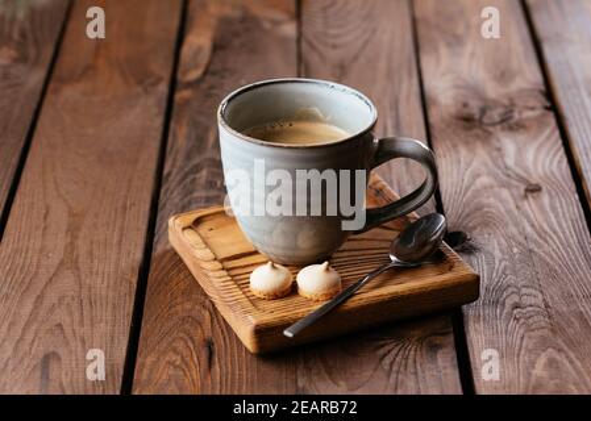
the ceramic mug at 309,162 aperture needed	4.7 inches
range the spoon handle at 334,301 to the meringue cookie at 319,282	0.6 inches
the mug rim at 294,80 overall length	3.6 inches
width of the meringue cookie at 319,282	0.9 inches
